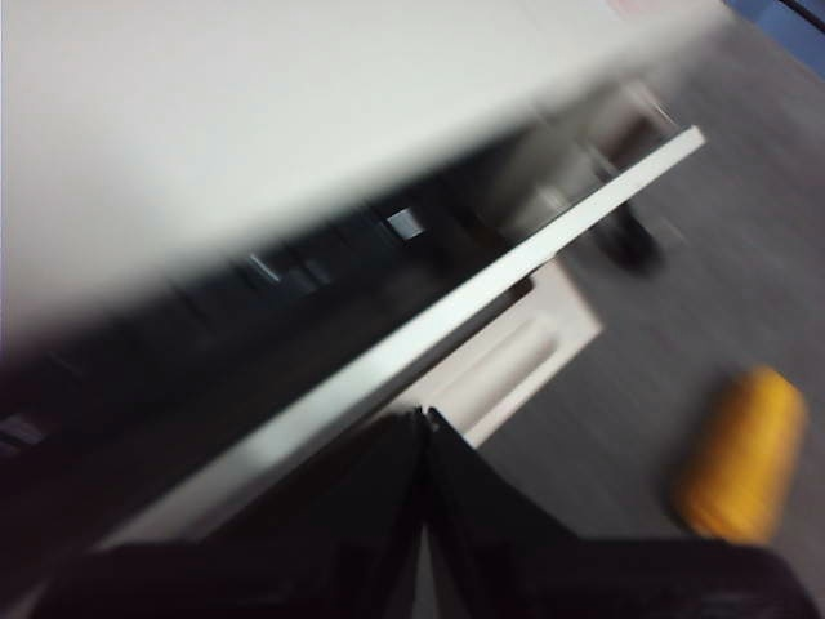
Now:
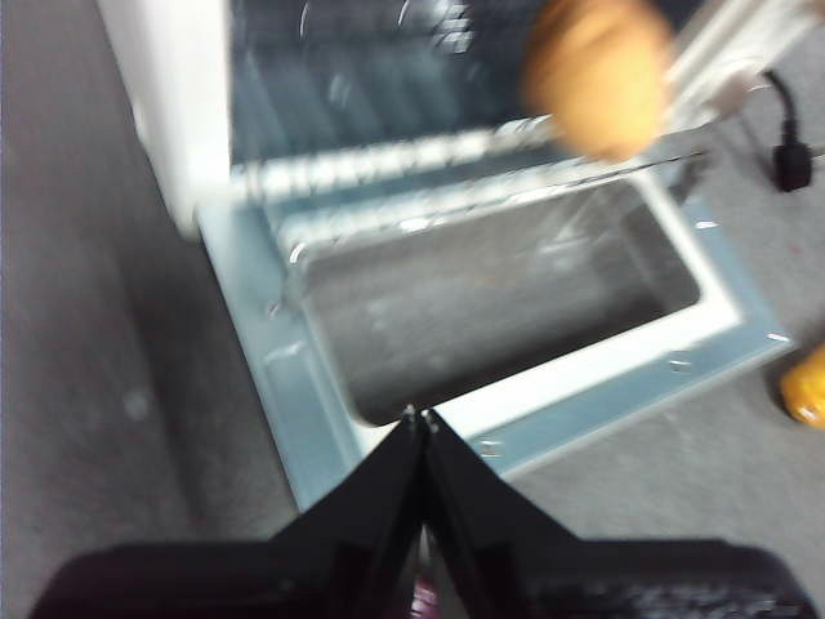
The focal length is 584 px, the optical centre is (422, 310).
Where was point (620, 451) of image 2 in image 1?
out of view
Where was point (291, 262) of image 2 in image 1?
out of view
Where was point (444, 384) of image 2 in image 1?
out of view
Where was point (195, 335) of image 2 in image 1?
out of view
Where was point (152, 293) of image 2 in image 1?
out of view
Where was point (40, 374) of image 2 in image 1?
out of view
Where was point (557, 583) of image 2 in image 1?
on the gripper
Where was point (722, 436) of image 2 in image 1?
hidden
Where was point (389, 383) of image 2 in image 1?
out of view
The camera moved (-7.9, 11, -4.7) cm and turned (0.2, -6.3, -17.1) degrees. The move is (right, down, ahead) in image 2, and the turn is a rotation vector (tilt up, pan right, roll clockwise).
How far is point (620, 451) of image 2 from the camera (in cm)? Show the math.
Match in image 1: out of view, so can't triangulate
Depth by eye ≈ 33.1 cm
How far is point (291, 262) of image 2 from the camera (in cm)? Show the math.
Match in image 1: out of view, so can't triangulate
Depth by eye ≈ 27.4 cm
